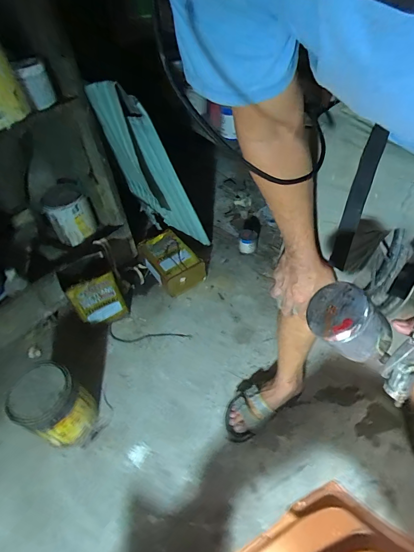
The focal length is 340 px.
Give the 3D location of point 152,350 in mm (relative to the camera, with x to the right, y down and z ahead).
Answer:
(-189, 256, 1161)

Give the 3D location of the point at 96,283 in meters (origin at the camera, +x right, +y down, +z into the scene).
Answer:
(-0.358, 0.025, 1.095)

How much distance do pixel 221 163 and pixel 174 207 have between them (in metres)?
0.636

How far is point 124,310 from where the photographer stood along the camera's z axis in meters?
1.207

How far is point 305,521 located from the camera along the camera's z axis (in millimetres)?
560

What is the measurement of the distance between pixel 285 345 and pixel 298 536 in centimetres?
35.6

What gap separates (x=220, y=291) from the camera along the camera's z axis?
128.2 cm

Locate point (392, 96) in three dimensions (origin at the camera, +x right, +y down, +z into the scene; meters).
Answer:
(0.145, -0.141, 0.265)

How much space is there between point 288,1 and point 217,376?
97.7 centimetres

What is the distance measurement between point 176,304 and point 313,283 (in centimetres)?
75.6

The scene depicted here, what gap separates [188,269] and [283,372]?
0.536 metres

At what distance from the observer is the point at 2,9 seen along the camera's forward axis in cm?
87.4

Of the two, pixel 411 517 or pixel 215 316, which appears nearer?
pixel 411 517

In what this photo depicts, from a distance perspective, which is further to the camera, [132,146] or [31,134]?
[132,146]

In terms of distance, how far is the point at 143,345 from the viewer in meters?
1.168

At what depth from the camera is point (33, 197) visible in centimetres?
170.1

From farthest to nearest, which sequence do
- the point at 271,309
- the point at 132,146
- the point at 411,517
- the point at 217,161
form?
1. the point at 217,161
2. the point at 271,309
3. the point at 132,146
4. the point at 411,517

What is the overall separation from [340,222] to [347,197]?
4.2 centimetres

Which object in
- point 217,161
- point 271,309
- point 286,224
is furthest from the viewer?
point 217,161

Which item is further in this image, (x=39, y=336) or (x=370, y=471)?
(x=39, y=336)

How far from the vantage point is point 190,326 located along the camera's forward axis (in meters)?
1.210

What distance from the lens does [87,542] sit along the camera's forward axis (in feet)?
2.649

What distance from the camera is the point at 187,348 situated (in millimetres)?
1158
